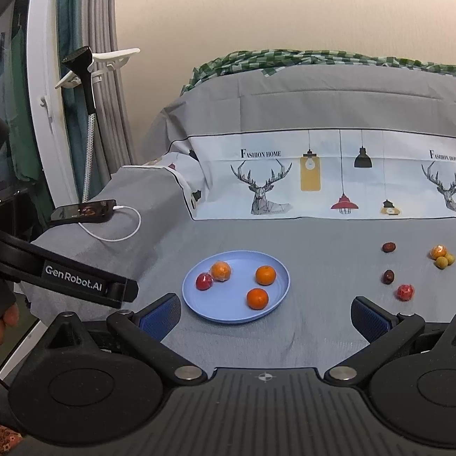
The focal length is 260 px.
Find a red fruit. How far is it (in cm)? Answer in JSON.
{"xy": [205, 281], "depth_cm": 48.7}
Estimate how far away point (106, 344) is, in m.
0.08
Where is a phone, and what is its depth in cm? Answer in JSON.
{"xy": [94, 211], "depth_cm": 45.1}
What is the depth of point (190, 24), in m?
0.80
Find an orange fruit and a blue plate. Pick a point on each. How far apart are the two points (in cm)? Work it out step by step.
Orange fruit: at (257, 298), depth: about 43.8 cm
Blue plate: at (222, 303), depth: about 45.9 cm
Difference in the image plane: about 6.6 cm
Depth difference = 45.9 - 43.8 = 2.1 cm
Distance = sqrt(difference in the image plane^2 + depth difference^2) = sqrt(6.6^2 + 2.1^2) = 6.9 cm
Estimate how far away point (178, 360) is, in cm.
6.2
